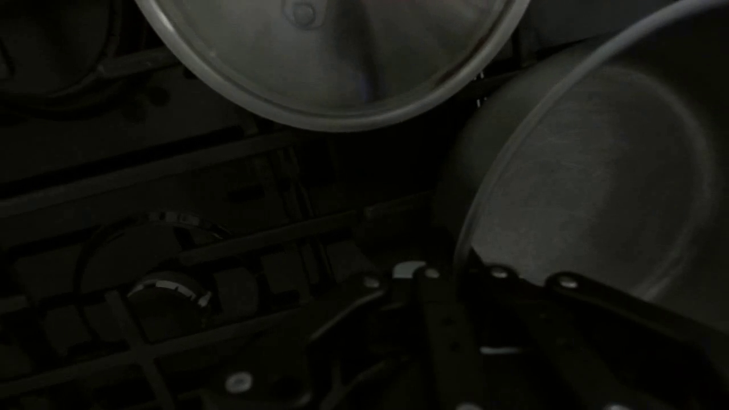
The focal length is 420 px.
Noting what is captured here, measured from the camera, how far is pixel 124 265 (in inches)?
11.27

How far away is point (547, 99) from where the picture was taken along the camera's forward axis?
0.128 meters

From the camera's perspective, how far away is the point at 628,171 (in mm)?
213

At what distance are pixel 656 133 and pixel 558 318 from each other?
0.159m

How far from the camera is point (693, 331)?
0.098 metres

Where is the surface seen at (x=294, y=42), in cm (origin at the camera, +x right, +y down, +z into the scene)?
(-3.4, -7.7, 19.5)

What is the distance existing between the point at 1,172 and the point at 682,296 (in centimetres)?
40.3

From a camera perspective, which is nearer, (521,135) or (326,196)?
(521,135)

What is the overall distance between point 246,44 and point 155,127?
10.3 centimetres

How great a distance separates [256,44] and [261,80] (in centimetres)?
1.6

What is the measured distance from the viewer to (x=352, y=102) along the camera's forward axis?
209 millimetres

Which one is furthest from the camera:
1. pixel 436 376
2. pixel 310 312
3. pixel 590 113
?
pixel 590 113

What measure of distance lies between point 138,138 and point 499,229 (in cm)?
22.2

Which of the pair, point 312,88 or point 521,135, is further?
point 312,88

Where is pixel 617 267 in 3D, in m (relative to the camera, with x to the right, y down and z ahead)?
(0.137, 0.034, 0.230)

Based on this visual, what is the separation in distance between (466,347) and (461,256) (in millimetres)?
56

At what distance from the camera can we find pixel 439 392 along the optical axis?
73mm

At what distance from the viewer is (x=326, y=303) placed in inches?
4.37

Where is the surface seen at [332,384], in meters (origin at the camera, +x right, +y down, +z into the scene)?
(-0.009, 0.044, 0.103)

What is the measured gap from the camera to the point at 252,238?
0.232m

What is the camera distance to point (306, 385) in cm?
8.6

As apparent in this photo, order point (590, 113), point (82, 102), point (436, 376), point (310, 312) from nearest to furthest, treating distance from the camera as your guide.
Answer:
point (436, 376) → point (310, 312) → point (590, 113) → point (82, 102)

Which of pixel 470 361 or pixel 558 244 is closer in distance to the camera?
pixel 470 361
